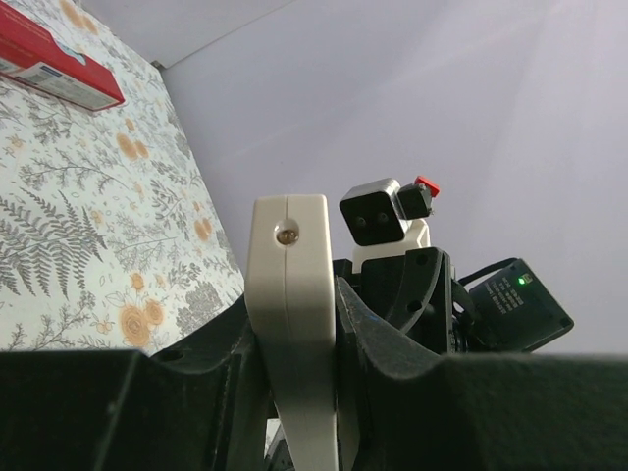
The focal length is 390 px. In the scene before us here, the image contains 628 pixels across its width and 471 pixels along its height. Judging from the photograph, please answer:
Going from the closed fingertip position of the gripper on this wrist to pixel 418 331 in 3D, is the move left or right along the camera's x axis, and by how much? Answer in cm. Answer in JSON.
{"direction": "right", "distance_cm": 6.5}

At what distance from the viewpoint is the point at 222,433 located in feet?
0.197

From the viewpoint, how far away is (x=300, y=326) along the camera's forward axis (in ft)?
0.287

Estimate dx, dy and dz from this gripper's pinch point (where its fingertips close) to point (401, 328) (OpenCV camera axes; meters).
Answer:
(0.051, 0.028, 0.050)

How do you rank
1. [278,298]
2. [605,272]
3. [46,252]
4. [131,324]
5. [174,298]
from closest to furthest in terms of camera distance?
[278,298], [46,252], [131,324], [174,298], [605,272]

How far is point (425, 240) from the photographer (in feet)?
0.896

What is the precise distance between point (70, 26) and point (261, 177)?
15.71 inches

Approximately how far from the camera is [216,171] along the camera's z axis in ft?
2.673

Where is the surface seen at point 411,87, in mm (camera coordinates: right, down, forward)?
(208, -298, 755)

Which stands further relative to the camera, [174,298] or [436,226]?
[436,226]

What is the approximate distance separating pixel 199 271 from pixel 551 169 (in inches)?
25.94

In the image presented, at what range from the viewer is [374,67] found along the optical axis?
76.8 centimetres

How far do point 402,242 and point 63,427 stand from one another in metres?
0.256

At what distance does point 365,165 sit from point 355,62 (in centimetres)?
21.1

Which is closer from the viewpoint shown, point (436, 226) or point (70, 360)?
point (70, 360)

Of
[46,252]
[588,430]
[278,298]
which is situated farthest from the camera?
[46,252]

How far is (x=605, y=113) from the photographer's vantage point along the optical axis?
69.7cm

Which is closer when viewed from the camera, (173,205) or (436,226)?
(173,205)

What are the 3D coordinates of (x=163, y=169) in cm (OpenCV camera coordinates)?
(-22.7, -11.1, 60.8)

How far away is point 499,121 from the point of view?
2.386ft

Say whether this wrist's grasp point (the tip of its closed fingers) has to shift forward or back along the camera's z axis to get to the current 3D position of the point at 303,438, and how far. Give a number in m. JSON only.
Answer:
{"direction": "back", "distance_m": 0.021}

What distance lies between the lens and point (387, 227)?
0.888 feet

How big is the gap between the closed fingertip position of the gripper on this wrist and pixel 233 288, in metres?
0.549

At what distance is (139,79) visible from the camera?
66.6 cm

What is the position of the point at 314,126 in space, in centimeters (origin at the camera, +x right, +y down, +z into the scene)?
(1.7, -23.1, 78.6)

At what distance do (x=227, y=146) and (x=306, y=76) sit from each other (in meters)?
0.220

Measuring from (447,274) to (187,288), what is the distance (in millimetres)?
388
